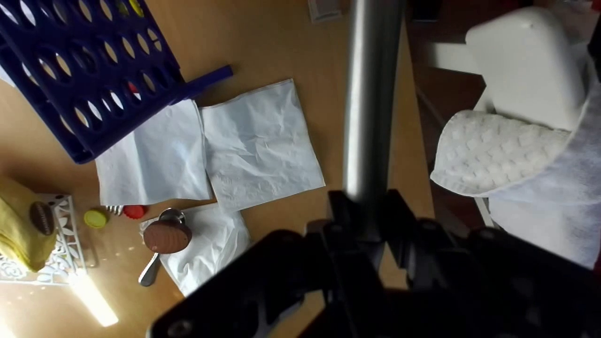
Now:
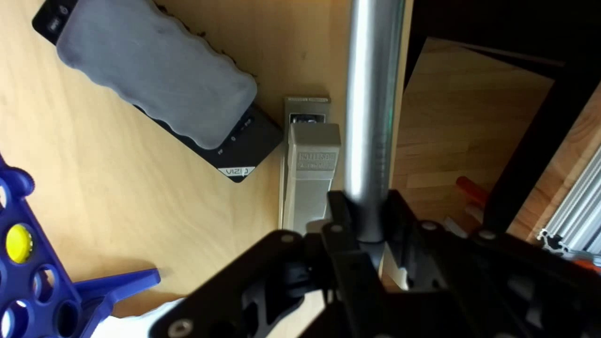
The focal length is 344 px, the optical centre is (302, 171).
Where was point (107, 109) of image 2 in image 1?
out of view
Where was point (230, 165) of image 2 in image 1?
out of view
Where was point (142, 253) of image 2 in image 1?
[219, 51]
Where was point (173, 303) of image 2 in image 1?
[247, 93]
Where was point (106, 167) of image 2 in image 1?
out of view
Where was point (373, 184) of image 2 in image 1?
moved
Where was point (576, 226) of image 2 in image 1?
out of view
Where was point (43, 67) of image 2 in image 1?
out of view
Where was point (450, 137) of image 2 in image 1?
hidden
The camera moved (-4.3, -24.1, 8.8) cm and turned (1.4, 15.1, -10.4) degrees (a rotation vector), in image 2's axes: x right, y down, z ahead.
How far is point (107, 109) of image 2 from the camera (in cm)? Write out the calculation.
In image 1: out of view, so can't triangulate
Estimated depth ≈ 25.5 cm
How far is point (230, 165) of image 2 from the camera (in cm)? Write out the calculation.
In image 1: out of view, so can't triangulate
Estimated depth ≈ 24.9 cm
